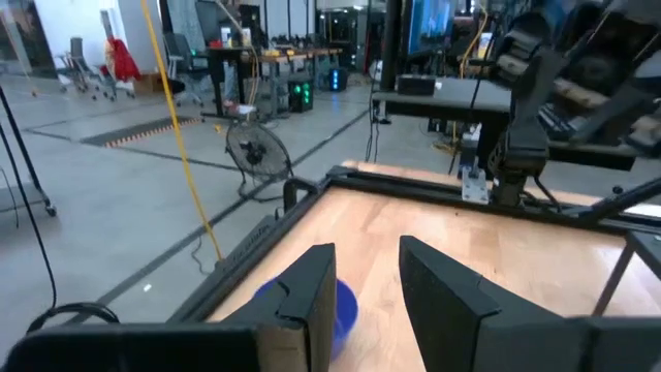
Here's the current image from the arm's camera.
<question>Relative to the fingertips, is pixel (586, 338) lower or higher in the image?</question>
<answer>lower</answer>
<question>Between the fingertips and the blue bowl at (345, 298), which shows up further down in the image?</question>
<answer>the blue bowl at (345, 298)</answer>
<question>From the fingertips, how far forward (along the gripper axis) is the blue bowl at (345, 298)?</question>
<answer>0.231 m</answer>
